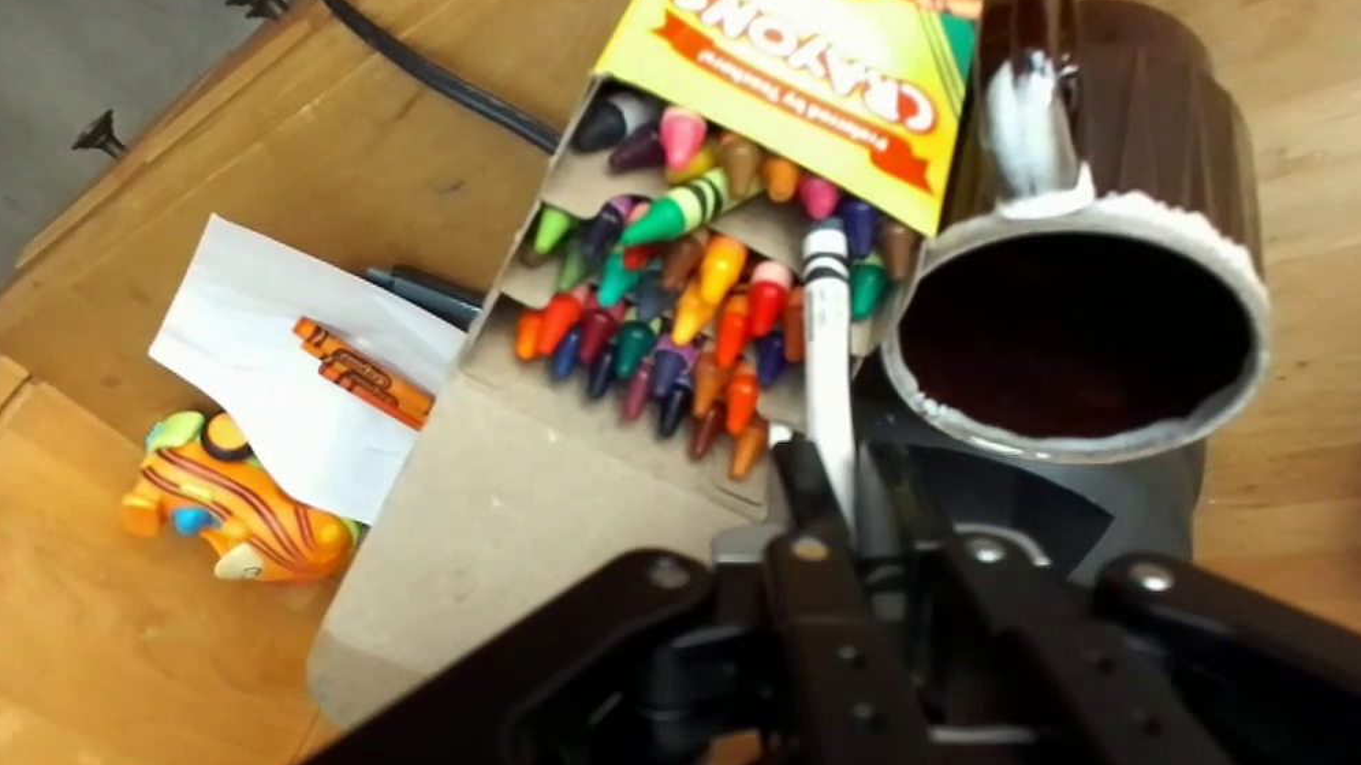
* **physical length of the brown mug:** 0.102m
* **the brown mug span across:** 0.059m
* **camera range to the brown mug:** 0.197m
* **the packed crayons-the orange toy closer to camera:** The packed crayons
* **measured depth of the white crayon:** 0.188m
